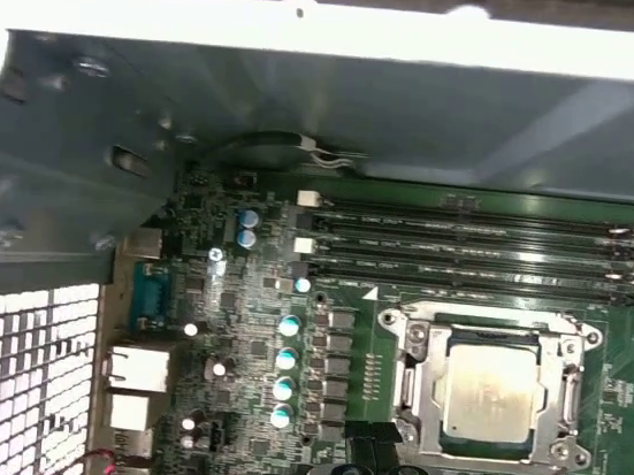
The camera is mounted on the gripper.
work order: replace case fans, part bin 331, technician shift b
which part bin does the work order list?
it lists part bin 331.
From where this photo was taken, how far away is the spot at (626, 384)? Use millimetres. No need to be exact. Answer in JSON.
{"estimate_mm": 201}
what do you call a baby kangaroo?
a joey
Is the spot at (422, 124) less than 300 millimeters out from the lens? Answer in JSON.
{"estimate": true}
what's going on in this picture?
it's a look inside an open metal computer case, with a circuit board holding a shiny square chip, some long dark slots and a row of small round capacitors.
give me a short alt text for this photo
inside of an open computer case
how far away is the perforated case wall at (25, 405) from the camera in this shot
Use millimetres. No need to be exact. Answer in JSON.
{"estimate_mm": 141}
